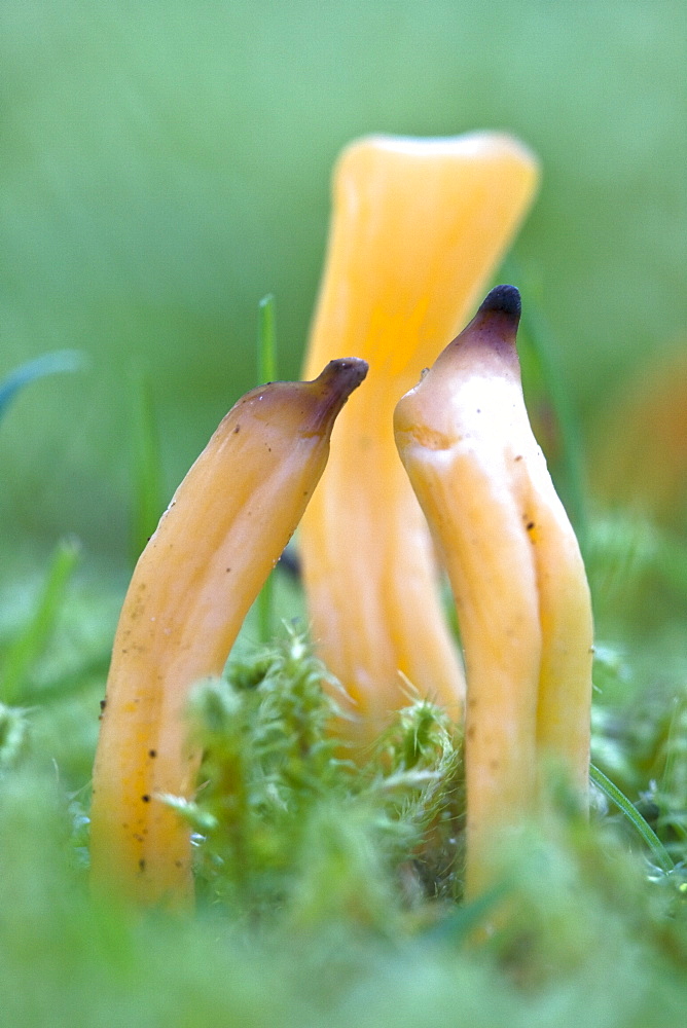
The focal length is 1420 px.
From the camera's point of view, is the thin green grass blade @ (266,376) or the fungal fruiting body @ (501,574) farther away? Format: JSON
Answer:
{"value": "thin green grass blade"}
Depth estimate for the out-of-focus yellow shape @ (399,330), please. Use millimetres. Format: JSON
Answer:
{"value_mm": 125}
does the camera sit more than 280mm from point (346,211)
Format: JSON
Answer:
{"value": false}
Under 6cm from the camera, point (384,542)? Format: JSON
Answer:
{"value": false}
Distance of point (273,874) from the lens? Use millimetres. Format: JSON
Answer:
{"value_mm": 87}
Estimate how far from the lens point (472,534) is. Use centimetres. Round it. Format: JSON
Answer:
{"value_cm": 9}
